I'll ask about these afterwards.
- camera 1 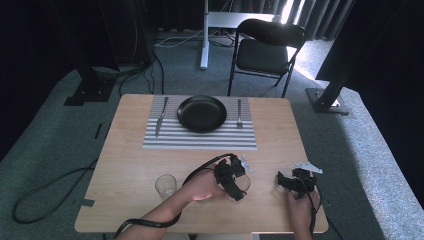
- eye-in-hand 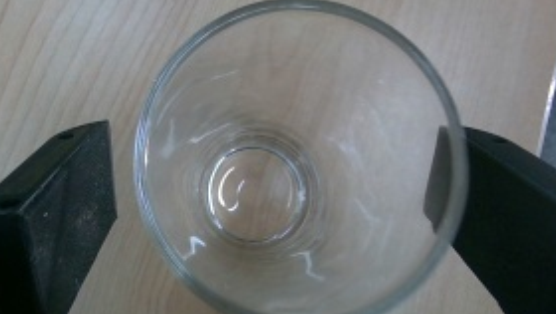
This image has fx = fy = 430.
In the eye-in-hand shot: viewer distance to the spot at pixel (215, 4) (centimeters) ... 19.8
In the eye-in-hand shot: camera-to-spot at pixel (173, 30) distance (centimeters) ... 19.3
